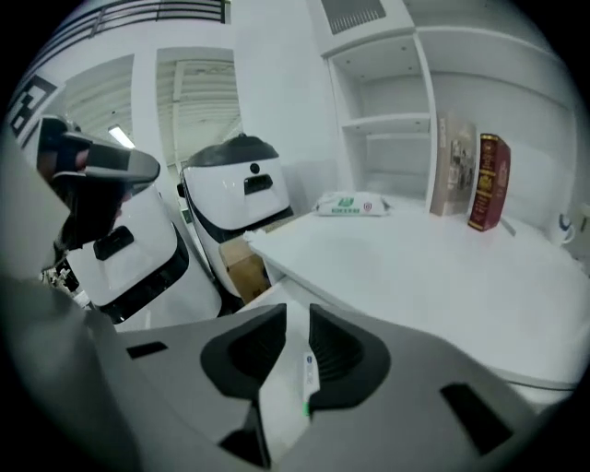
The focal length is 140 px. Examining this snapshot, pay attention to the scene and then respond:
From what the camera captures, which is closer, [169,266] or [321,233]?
[321,233]

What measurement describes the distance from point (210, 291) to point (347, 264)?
84.1cm

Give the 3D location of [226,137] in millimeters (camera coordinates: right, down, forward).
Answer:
(-2726, -3770, 4347)

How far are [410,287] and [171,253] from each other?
774mm

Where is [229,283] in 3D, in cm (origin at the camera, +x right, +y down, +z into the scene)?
(-42.1, 29.3, 78.4)

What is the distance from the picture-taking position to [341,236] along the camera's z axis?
0.27 m

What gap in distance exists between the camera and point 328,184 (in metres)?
0.80

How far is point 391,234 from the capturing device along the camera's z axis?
0.24 metres

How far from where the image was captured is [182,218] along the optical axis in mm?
1001

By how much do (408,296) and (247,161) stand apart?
0.72 metres

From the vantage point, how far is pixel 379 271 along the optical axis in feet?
0.56

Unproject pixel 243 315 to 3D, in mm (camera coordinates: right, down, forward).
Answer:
(-36, 53, 82)

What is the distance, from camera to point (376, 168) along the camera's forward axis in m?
0.55

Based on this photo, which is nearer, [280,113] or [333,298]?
[333,298]

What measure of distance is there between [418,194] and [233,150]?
2.612 ft

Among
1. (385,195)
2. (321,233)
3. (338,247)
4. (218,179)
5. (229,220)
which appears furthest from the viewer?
(229,220)

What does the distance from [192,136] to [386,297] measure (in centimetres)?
568.5

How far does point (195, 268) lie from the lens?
0.64 meters

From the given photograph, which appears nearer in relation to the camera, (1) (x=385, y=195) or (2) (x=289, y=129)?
(1) (x=385, y=195)

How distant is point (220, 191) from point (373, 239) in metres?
0.61

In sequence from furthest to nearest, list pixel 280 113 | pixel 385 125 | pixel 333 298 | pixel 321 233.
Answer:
pixel 280 113 > pixel 385 125 > pixel 321 233 > pixel 333 298

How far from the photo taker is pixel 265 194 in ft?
2.34

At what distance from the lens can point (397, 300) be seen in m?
0.13
